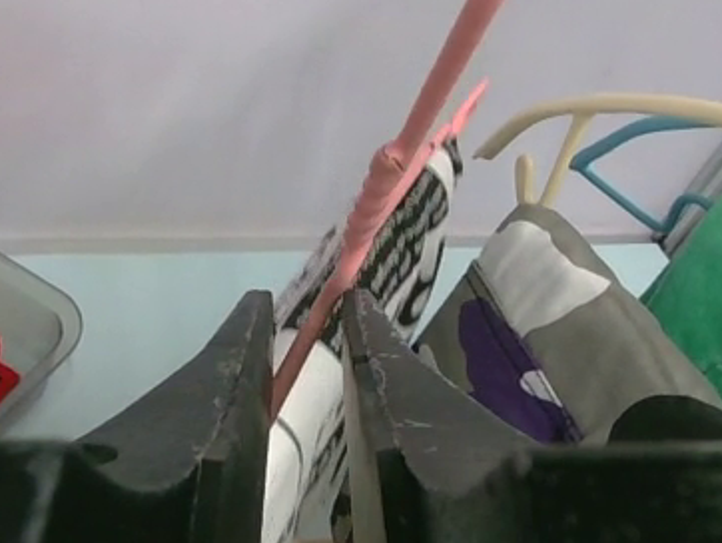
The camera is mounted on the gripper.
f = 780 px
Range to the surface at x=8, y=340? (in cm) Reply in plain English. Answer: Around 58.7 centimetres.
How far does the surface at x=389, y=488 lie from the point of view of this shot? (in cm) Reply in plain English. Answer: Approximately 7.0 centimetres.
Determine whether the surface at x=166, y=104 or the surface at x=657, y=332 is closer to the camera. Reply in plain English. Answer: It looks like the surface at x=657, y=332 is nearer.
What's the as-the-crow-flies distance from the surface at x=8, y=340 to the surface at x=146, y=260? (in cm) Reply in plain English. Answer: Approximately 18.1 centimetres.
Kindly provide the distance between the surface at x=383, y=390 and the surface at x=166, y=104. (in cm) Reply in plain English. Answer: It's about 60.8 centimetres.
